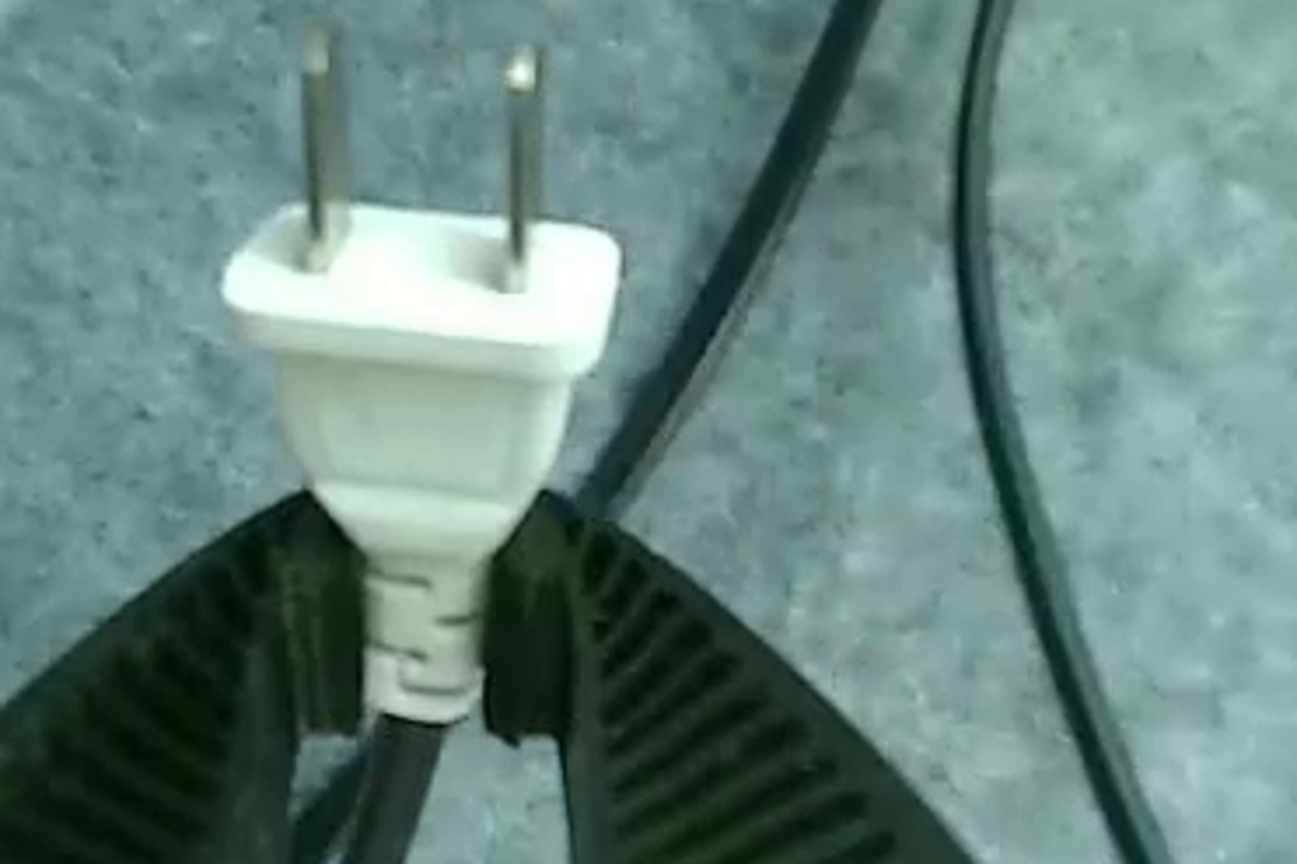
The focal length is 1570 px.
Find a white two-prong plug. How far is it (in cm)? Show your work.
Position in the image: (431, 341)
Opposite edges: (224, 299), (563, 419)
Size in pixels = √((563 - 224)² + (419 - 299)²) = 360 px
Physical size ≈ 2.3 cm
Distance = focal length × physical size / size in pixels = 1570 × 2.3 / 360 = 10.0 cm
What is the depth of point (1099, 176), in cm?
16.3
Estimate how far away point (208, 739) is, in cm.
9.7
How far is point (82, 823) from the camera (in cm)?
8.9
